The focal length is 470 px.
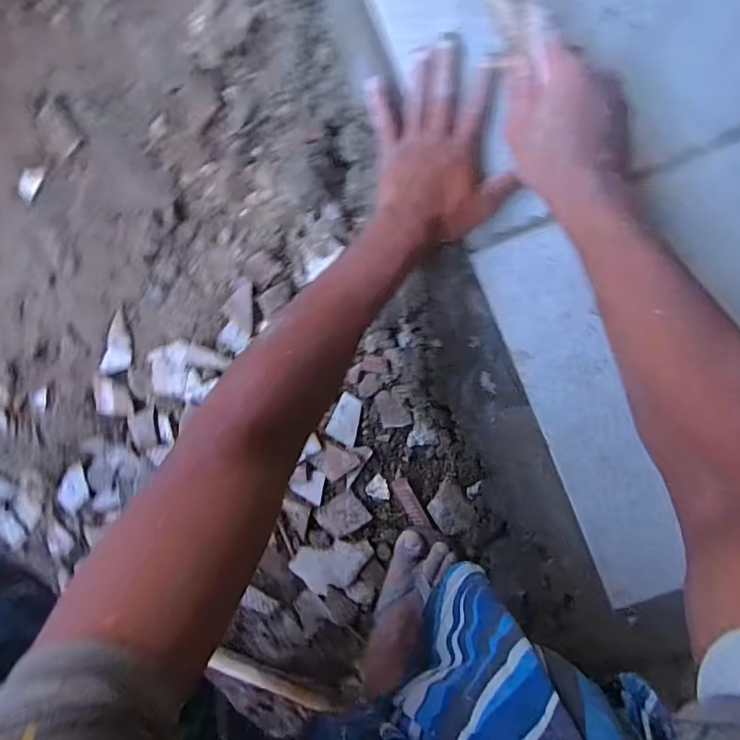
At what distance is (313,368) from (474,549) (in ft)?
1.189

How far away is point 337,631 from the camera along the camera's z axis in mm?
632

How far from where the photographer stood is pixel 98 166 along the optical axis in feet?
1.863

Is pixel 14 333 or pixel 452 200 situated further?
pixel 14 333

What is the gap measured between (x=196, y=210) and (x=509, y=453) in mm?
460

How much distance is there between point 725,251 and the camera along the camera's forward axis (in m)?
0.447

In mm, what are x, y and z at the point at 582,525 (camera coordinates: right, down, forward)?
(220, 161, 483)

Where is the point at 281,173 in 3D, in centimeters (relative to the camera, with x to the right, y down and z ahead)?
(-10.4, -23.2, 55.1)

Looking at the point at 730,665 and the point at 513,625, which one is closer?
the point at 730,665

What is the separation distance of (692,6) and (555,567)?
557 millimetres

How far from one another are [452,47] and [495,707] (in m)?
0.516

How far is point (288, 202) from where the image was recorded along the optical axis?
0.553 metres

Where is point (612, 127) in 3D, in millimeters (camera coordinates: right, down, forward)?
(177, -177, 340)

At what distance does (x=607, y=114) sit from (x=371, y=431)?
1.288 feet

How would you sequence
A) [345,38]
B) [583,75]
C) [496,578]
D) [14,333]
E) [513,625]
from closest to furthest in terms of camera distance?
1. [513,625]
2. [583,75]
3. [345,38]
4. [496,578]
5. [14,333]

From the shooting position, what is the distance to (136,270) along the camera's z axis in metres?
0.585

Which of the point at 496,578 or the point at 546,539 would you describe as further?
the point at 496,578

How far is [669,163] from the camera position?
439 mm

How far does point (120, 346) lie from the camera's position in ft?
1.990

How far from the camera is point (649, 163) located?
0.441 metres

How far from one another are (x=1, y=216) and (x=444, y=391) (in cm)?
60.5

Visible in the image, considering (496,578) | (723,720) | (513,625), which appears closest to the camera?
(723,720)

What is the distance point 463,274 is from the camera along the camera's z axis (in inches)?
18.40
